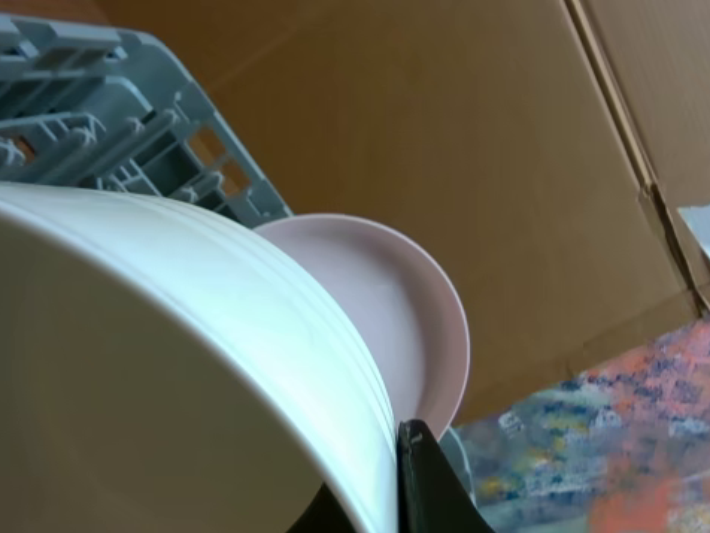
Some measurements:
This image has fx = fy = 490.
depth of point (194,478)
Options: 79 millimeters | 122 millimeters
122 millimeters

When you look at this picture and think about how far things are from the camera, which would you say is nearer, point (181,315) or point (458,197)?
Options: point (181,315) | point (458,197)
point (181,315)

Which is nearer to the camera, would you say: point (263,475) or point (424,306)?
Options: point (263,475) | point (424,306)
point (263,475)

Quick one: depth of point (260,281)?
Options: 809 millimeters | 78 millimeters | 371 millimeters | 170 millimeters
78 millimeters

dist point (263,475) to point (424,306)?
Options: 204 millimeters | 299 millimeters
204 millimeters

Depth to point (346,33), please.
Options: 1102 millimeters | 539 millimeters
539 millimeters

